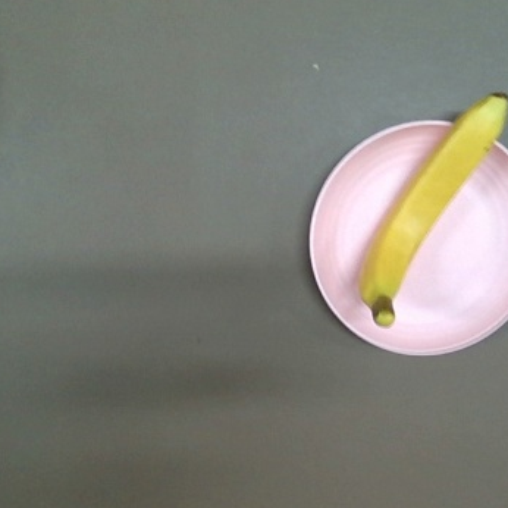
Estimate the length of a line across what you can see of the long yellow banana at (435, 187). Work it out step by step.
Physical size ≈ 17.9 cm
Opposite edges: (368, 305), (487, 96)
Apparent size = √((487 − 368)² + (305 − 96)²) = 241 px
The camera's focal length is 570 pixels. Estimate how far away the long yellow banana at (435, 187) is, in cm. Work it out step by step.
Depth = focal length × physical size / apparent size = 570 × 17.9 / 241 = 42.3 cm
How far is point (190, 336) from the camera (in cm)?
53.4
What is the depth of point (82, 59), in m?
0.480
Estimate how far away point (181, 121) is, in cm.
48.9
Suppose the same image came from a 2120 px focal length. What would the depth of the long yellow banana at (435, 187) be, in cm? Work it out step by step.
Depth = focal length × physical size / apparent size = 2120 × 17.9 / 241 = 157.5 cm
